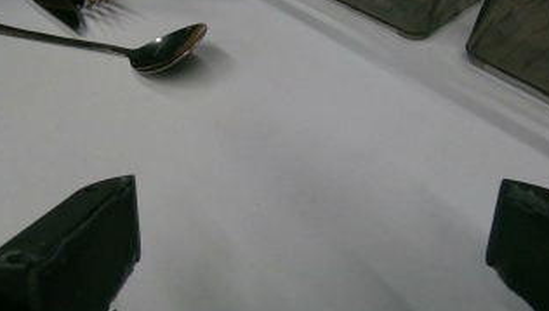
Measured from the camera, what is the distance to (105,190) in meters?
0.07

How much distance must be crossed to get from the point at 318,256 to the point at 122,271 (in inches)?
2.86

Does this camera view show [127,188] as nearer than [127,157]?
Yes

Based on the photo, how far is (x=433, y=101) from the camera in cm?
17.6

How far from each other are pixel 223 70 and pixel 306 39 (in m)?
0.05

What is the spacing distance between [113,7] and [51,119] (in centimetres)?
10.1

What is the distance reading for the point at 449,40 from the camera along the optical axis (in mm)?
204

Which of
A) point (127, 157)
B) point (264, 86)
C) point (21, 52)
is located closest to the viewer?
point (127, 157)

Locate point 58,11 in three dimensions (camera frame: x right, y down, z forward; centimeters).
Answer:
(-13.6, -9.1, 23.7)

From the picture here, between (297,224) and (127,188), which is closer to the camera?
(127,188)

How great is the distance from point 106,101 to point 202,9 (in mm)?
92

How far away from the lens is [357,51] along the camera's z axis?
0.20m

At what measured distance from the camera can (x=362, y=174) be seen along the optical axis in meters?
0.15

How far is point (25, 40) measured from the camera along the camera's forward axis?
226 mm

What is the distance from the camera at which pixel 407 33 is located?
0.21m

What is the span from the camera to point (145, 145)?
0.547ft

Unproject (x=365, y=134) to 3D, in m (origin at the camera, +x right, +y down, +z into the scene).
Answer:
(0.040, -0.009, 0.165)

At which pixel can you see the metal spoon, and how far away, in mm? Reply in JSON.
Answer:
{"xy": [162, 49], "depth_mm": 194}
